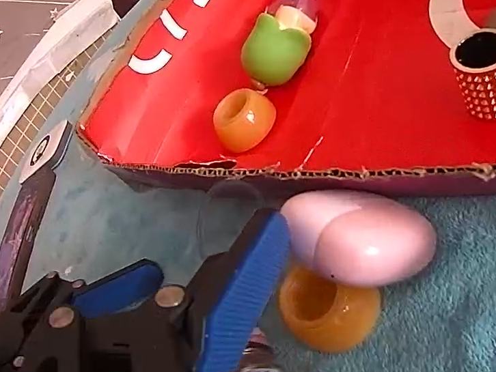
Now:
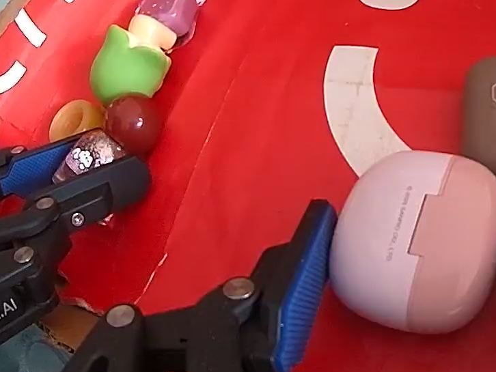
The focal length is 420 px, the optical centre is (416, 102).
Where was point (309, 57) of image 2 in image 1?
[413, 5]
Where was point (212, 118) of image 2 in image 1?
[346, 53]
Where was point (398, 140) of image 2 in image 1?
hidden
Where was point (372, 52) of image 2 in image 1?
out of view
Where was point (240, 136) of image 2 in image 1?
[372, 58]
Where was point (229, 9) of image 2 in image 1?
out of view
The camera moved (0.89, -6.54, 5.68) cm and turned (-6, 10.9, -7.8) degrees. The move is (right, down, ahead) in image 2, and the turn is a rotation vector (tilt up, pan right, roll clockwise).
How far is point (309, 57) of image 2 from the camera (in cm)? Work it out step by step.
Same point in image 1: (413, 5)
Lens distortion: small
Corrected for the turn = (413, 5) rotated by (6, -10.9, 7.8) degrees = (348, -50)
Parallax in y = -50 - 57 = -107 px
Pixels from centre = -50 - 102 = -152 px
Depth = (focal length * move down - pixels from centre * move ahead) / parallax = (420 * (-6.54) - (-152) * 5.68) / (-107) = (-2746.8 - (-863.36)) / (-107) = -1883.44 / (-107) = 17.6 cm
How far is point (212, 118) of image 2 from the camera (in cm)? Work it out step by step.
Same point in image 1: (346, 53)
Lens distortion: too large to triangulate
Estimated depth ~ 15.9 cm
